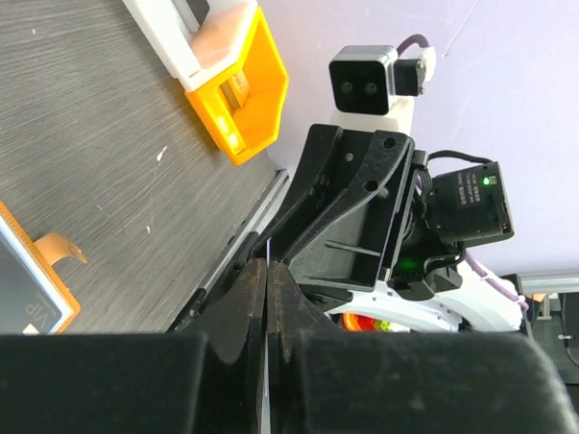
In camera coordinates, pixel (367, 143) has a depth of 10.7 in.
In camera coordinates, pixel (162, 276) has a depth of 16.7 in.
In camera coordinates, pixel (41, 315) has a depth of 11.2 in.
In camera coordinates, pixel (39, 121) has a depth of 12.3 in.
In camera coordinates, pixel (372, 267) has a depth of 10.1 in.
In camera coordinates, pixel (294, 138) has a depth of 30.0 in.
